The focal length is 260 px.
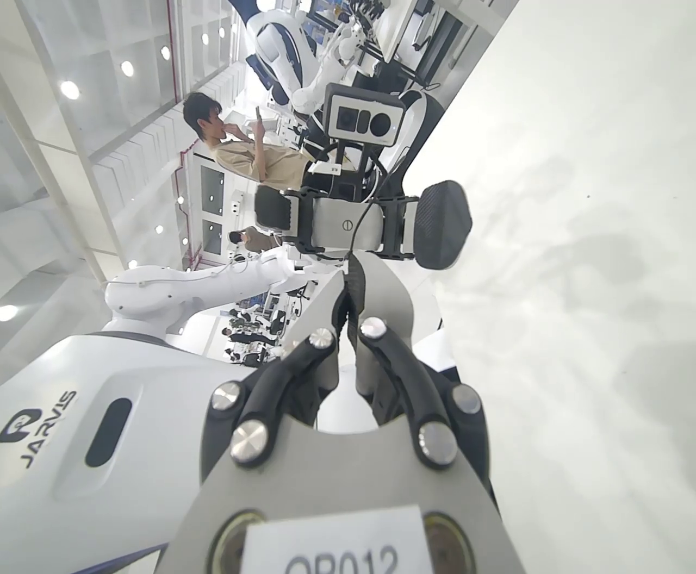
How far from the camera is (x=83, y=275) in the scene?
12.858 feet

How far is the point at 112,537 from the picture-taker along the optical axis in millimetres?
245

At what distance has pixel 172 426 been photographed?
1.048 ft

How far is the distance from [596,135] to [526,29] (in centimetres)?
22.7

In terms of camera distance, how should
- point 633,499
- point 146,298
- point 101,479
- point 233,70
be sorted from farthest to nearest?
point 233,70
point 146,298
point 101,479
point 633,499

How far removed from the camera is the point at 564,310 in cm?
20.6

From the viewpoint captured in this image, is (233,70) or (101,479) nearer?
(101,479)

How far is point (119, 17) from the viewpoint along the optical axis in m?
3.219

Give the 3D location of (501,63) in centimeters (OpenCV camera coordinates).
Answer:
(21.3, -30.2, 35.0)

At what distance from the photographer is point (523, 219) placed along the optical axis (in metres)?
0.260

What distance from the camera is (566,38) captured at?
0.265 meters

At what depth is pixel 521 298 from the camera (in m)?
0.241

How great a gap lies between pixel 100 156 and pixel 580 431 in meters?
5.491

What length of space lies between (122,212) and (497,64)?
5.468 m

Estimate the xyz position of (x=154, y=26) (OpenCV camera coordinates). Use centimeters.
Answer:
(-308.6, -384.7, 372.9)

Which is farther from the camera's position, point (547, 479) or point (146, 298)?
point (146, 298)

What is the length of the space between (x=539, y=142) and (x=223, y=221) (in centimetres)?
619.0

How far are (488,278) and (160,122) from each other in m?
5.787

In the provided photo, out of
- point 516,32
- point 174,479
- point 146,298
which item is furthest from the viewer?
point 146,298

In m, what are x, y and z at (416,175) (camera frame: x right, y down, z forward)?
(0.132, -0.201, 0.497)

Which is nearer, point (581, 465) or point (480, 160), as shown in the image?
point (581, 465)

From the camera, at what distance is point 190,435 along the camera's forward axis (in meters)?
0.325

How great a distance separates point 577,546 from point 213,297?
60.1 cm
